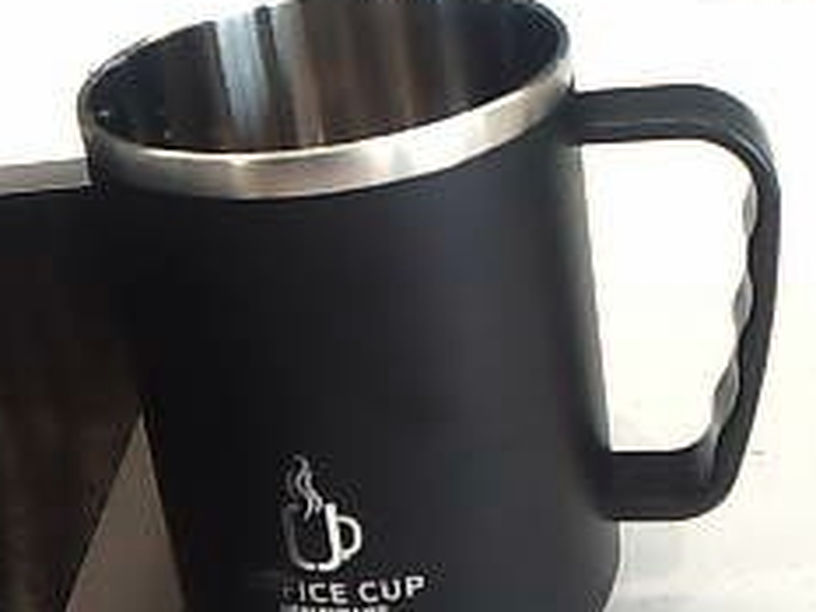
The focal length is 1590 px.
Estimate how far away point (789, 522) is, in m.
0.310
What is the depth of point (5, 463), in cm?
53.2
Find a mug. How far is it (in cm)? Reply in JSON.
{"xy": [337, 176], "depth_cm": 23.1}
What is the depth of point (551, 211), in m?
0.252
